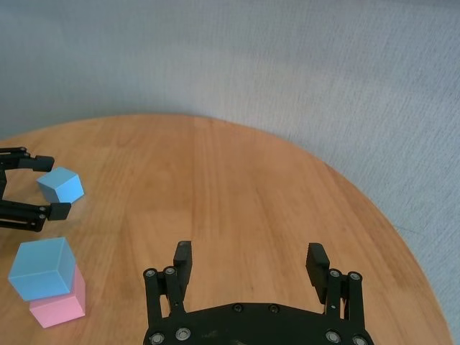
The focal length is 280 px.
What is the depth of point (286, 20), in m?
0.385
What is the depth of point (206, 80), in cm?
48.3
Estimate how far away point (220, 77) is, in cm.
47.0
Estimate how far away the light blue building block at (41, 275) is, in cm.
20.1
